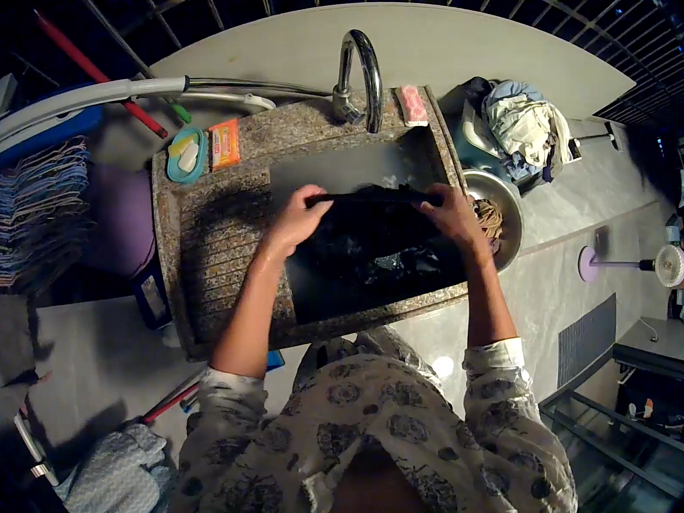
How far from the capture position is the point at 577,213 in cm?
106.7

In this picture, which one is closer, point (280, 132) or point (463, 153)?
point (280, 132)

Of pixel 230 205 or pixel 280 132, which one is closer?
pixel 280 132

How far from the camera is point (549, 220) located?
104.9 cm

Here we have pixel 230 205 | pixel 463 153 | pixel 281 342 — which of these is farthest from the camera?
pixel 463 153

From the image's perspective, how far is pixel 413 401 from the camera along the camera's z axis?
0.31 meters

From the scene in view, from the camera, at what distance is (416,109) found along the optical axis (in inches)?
22.77

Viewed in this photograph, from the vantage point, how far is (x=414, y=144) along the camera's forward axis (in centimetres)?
74.2

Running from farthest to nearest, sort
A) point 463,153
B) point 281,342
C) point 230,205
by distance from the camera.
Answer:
point 463,153, point 230,205, point 281,342

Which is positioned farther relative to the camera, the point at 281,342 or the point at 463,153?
the point at 463,153

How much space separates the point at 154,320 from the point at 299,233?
0.65m

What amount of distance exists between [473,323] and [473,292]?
0.169 ft

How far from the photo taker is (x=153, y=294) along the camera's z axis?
26.24 inches

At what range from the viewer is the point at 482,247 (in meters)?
0.36

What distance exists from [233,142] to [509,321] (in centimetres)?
69.4

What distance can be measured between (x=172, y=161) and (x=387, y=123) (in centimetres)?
56.8

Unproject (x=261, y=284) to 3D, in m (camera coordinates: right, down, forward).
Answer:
(-0.113, 0.039, 0.356)

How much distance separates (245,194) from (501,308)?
68.4 cm

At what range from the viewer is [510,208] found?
0.95m

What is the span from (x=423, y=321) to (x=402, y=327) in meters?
0.13

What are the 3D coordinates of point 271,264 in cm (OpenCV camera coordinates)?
(-9.9, 1.1, 36.1)

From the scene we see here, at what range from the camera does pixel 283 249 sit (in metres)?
0.37

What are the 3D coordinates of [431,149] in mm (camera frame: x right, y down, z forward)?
(271, -332, 732)
